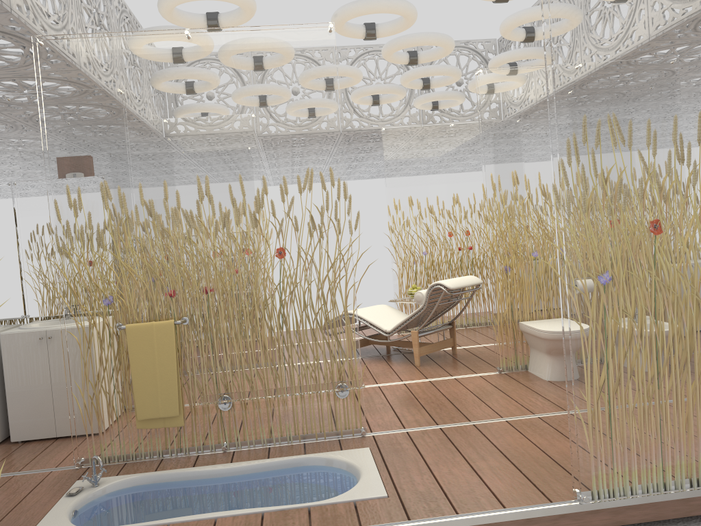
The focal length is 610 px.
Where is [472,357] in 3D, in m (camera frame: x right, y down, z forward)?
(1.21, 0.93, 6.00)

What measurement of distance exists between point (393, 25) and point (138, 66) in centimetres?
241

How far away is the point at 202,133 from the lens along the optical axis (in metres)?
3.70

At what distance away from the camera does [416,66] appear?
8910mm

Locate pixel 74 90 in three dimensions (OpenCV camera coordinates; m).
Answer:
(-1.65, -1.03, 3.62)

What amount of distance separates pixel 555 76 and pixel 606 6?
38 cm

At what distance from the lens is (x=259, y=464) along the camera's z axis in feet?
11.6

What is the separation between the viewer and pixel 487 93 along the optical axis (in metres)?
5.14

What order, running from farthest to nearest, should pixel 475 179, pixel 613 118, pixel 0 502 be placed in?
pixel 475 179 > pixel 0 502 > pixel 613 118

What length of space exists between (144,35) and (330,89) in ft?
3.80

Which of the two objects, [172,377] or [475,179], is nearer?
[172,377]

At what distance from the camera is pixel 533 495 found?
2846 mm

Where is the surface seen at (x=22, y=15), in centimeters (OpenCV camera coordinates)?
(-208, -157, 384)

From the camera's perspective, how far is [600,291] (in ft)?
8.77

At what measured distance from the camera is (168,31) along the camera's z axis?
3662 mm

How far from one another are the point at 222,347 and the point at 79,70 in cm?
187

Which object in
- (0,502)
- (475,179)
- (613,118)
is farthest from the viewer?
(475,179)

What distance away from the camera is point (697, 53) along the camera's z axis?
2.68 metres

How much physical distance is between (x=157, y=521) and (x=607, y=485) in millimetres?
2076

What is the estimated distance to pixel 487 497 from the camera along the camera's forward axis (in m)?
2.86

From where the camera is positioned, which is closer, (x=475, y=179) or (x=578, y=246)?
(x=578, y=246)

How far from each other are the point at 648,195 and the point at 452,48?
12.0ft

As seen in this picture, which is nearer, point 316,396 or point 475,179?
point 316,396
